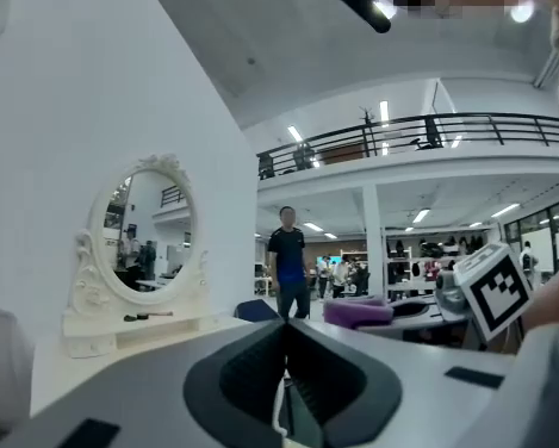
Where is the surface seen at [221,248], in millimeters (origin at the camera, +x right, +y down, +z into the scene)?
(-366, 153, 1087)

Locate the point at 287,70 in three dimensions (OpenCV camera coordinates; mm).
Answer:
(185, -3563, 3436)

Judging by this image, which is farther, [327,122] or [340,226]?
[340,226]

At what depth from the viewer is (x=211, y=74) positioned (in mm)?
3623

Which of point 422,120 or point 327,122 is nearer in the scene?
point 422,120

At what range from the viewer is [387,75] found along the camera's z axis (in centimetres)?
293.9

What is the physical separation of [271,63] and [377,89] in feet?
8.296

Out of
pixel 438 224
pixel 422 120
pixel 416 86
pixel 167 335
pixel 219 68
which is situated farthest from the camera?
pixel 438 224

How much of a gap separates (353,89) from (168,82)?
4.235 meters

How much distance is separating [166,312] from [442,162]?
3.680m

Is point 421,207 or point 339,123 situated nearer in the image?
point 421,207

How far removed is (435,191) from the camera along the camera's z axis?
9.650ft

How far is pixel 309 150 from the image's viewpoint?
3.748m

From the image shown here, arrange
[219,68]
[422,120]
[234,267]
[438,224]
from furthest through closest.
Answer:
[438,224], [219,68], [422,120], [234,267]

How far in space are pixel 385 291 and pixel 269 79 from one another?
16.595ft

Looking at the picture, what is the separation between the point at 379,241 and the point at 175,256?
8.570ft

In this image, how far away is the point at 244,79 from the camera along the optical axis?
3.756 meters

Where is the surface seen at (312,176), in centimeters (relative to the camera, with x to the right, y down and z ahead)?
(61.8, -87.9, 324.5)

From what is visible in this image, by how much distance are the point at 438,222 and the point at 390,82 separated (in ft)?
12.493

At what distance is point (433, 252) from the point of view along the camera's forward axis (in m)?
2.162

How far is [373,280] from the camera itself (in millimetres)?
2381

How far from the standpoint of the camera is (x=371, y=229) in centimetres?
257.9

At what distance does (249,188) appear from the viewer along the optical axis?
1436 millimetres
